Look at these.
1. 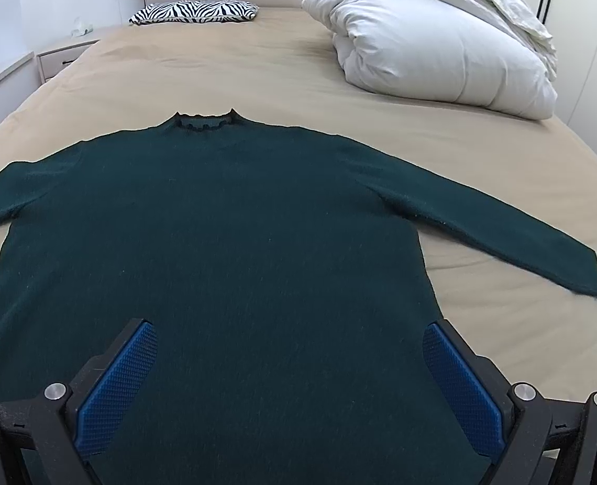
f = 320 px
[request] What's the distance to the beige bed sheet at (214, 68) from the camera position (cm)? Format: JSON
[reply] {"result_cm": 80.1}
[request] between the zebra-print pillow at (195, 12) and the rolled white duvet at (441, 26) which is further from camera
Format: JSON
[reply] {"result": "zebra-print pillow"}
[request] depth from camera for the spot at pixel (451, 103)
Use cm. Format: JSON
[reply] {"result_cm": 79.4}
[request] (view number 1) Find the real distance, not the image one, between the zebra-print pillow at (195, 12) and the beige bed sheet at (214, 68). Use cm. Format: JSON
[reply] {"result_cm": 87.6}
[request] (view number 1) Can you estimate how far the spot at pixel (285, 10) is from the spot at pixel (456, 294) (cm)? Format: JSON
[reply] {"result_cm": 186.0}
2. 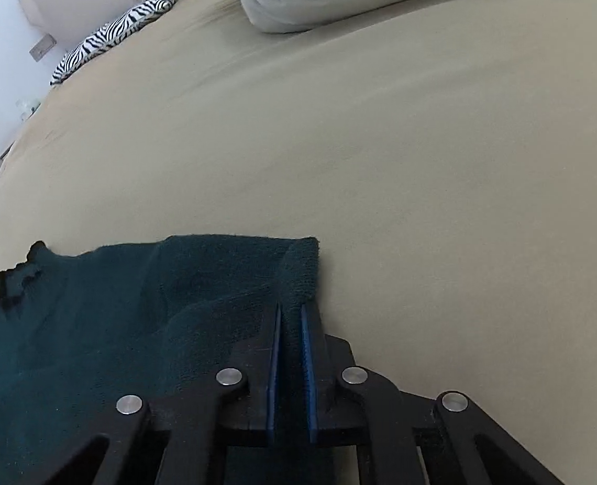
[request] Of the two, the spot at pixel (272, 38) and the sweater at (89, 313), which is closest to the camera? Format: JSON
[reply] {"result": "sweater at (89, 313)"}
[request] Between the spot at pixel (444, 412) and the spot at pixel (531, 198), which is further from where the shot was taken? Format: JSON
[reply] {"result": "spot at pixel (531, 198)"}
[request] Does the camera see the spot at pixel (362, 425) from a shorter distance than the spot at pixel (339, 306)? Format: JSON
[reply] {"result": true}
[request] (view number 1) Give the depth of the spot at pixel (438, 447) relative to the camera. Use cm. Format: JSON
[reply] {"result_cm": 20.8}
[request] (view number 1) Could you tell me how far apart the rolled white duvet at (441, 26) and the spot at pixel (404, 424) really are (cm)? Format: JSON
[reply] {"result_cm": 82.6}
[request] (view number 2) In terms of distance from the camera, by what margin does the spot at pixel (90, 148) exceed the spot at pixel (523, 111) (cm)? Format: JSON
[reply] {"result_cm": 18.7}
